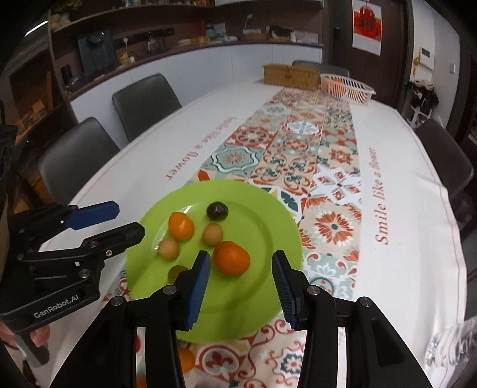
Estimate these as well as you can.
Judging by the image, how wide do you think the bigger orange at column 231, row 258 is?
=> About 0.041 m across.
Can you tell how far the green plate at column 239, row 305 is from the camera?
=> Around 0.170 m.
